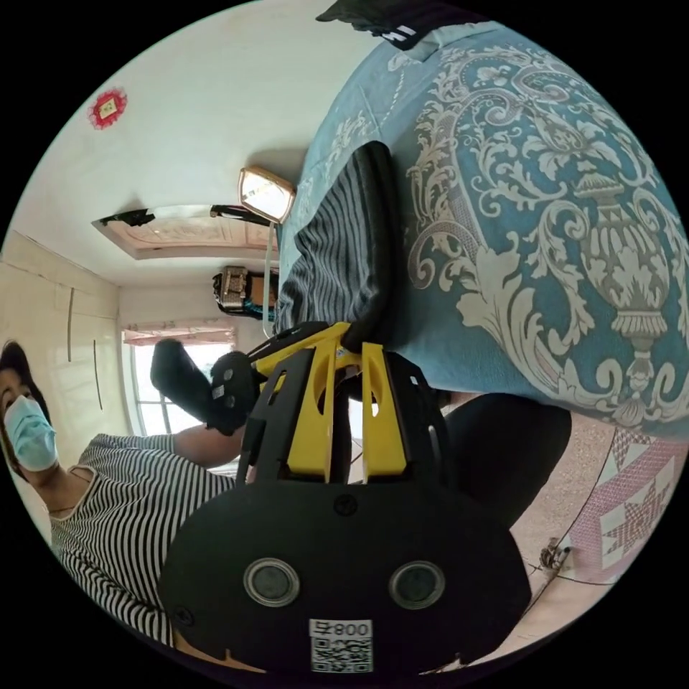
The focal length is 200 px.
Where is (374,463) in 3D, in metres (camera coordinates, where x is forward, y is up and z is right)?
(0.061, -0.038, 0.009)

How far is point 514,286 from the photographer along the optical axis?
0.383 ft

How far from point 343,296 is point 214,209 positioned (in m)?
1.747

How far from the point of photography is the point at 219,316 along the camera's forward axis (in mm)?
3224

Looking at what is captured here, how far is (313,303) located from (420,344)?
0.334 m

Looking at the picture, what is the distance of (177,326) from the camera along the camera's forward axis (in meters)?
2.870

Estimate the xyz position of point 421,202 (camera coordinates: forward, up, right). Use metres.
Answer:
(0.202, 0.182, 0.092)

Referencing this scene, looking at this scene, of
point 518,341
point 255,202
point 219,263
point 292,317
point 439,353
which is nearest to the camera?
point 518,341

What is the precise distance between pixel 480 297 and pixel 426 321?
0.220 ft

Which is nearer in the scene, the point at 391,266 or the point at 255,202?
the point at 391,266

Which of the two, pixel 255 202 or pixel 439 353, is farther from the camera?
pixel 255 202

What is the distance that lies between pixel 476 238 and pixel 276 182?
1296 mm

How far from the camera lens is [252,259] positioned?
2375mm

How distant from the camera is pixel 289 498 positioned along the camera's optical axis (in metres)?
0.045

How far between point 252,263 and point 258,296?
0.517 meters

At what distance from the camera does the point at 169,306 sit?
275.9 cm

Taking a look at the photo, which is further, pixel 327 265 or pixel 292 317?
pixel 292 317

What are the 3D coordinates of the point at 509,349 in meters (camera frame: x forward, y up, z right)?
(0.123, 0.000, 0.122)

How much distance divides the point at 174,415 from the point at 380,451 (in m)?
4.767

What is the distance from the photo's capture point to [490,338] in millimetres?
138

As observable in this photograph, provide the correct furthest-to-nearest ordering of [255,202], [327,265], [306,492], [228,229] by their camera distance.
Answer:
[228,229], [255,202], [327,265], [306,492]

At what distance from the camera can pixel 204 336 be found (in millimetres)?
3119

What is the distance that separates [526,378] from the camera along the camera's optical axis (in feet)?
0.373
